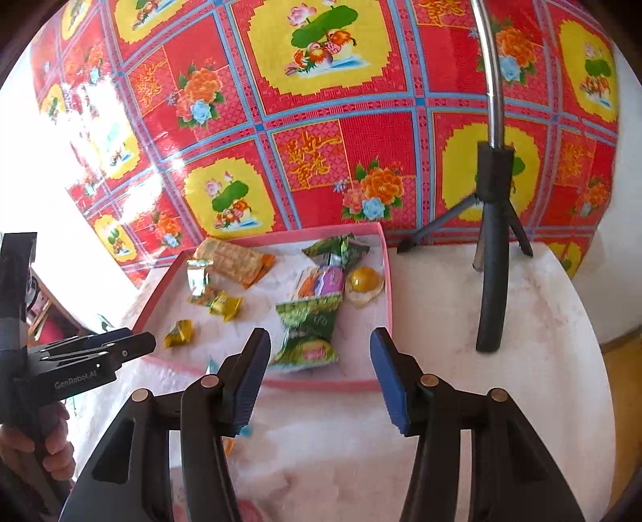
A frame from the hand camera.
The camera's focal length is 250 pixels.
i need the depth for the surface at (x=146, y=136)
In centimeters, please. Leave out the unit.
20.9
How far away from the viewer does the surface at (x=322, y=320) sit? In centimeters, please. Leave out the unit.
18.6
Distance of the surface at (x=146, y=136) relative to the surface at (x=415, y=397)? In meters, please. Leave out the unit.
0.344
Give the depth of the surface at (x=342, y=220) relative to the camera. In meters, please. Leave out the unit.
0.267
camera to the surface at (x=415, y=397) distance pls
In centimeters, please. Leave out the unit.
6.9
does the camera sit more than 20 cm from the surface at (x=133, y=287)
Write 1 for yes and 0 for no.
1
